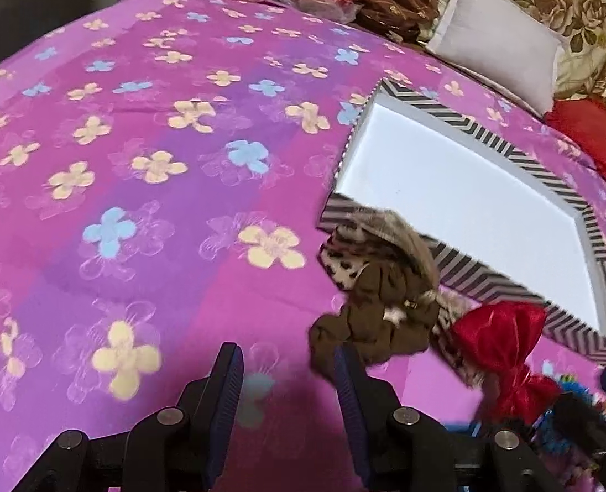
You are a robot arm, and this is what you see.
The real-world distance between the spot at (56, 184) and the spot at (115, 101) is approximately 0.124 metres.
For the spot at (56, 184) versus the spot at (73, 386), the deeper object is the spot at (56, 184).
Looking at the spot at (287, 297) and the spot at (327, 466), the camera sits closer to the spot at (327, 466).
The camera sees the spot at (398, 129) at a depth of 0.347 metres.
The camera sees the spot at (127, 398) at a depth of 0.144 metres.
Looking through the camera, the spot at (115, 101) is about 0.286 metres away.
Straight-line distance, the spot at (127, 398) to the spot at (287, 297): 0.109 metres.
